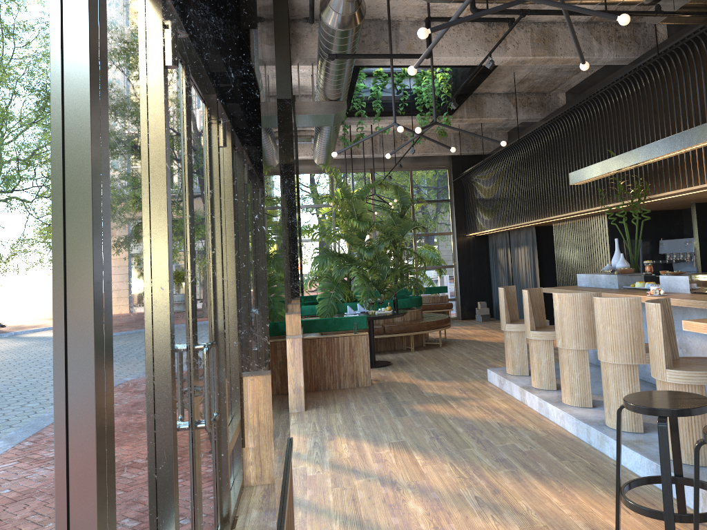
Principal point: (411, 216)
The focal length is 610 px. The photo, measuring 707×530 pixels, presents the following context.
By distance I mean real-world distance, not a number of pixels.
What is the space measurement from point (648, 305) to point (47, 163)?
3532mm

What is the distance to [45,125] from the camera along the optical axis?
4.30 ft

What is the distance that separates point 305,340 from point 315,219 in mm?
7526

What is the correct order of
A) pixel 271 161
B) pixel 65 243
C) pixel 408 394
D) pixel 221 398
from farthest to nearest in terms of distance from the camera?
pixel 408 394, pixel 271 161, pixel 221 398, pixel 65 243

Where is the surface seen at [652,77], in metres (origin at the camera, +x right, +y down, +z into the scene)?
(2.66, -1.53, 6.77)

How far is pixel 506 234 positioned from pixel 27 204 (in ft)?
41.1

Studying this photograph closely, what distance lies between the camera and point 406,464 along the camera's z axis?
175 inches

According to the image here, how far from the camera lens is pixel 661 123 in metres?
6.72

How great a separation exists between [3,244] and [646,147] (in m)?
5.72

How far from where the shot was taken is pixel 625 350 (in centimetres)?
443

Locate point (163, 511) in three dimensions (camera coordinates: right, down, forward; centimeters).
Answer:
(-58, 69, 144)

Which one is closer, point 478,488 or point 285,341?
point 285,341

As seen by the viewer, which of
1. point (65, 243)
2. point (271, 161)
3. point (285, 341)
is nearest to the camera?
point (65, 243)

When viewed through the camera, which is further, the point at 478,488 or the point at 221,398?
the point at 478,488

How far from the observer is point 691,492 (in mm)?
3409

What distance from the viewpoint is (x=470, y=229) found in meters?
14.7

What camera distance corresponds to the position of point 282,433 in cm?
192

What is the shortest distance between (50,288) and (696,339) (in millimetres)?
5201

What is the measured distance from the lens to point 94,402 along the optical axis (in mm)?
1372

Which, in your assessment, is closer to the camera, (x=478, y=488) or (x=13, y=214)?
(x=13, y=214)

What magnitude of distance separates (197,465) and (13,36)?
101 cm

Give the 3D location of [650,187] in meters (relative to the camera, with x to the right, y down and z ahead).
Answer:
(2.71, -0.33, 6.97)

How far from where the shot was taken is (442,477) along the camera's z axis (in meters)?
4.13
